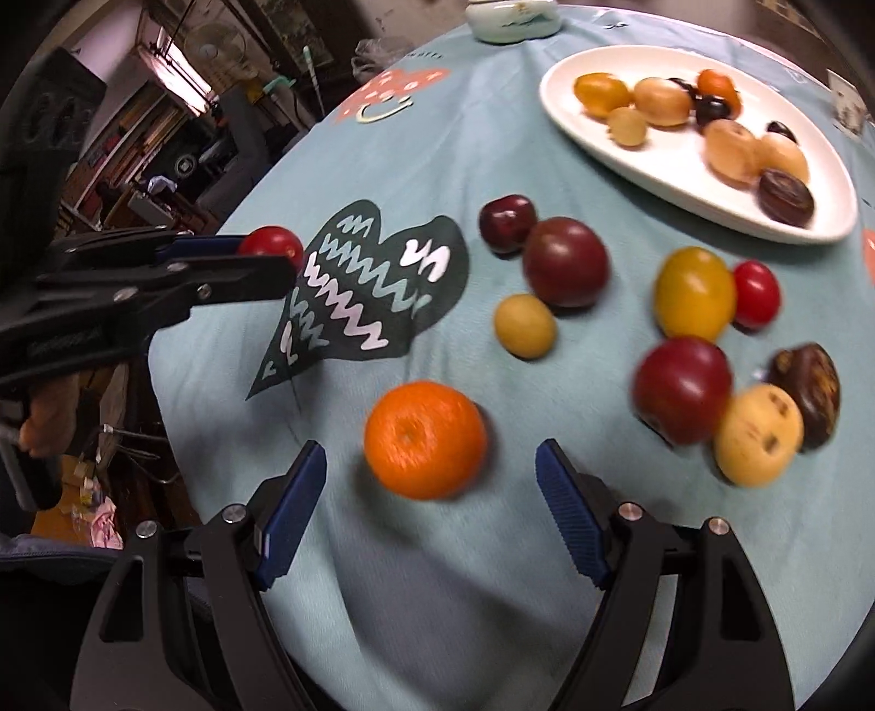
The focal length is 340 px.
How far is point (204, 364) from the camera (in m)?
0.24
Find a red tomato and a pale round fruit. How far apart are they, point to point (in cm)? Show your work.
Red tomato: at (268, 240), depth ≈ 12.0 cm
Pale round fruit: at (524, 324), depth ≈ 12.9 cm
Gap in the image plane ≈ 10.9 cm
Depth gap = 12.9 - 12.0 = 0.9 cm
Straight-line distance = √(gap in the image plane² + depth gap²) = √(10.9² + 0.9²) = 10.9 cm
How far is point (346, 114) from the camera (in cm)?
31.6
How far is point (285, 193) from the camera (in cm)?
28.9
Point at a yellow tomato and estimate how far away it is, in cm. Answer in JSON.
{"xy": [694, 295], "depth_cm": 9.4}
